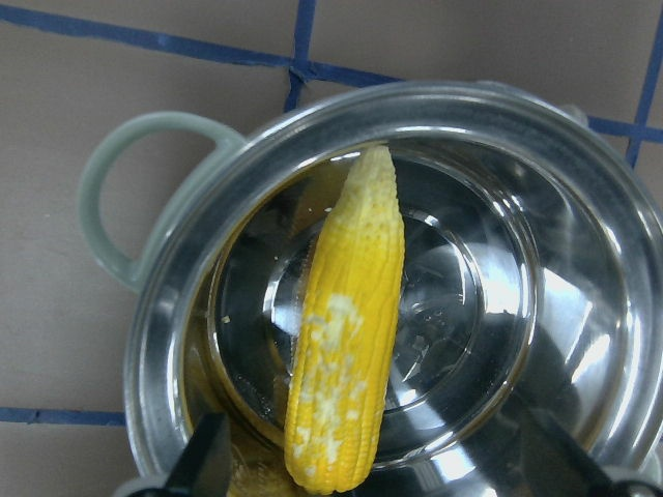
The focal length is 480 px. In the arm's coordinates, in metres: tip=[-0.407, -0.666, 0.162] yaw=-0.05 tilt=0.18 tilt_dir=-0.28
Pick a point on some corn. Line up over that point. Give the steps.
Corn: pixel (353, 289)
Spot straight below the gripper: (333, 344)
Error right in the picture ≈ 0.010 m
Error up in the picture ≈ 0.028 m
Picture right, in the arm's axes = (cos(yaw), sin(yaw)) = (cos(-0.05), sin(-0.05)) = (0.999, -0.050)
Picture up, in the arm's axes = (-sin(yaw), cos(yaw)) = (0.050, 0.999)
Move = error right × picture right + error up × picture up = 0.010 × (0.999, -0.050) + 0.028 × (0.050, 0.999) = (0.011, 0.027) m
Target = tip + move = (-0.407, -0.666) + (0.011, 0.027) = (-0.396, -0.639) m
Length of the move = √(0.011² + 0.027²) = 0.029 m
Already lined up (within 0.02 m)? 0.029 ≥ 0.02, so no
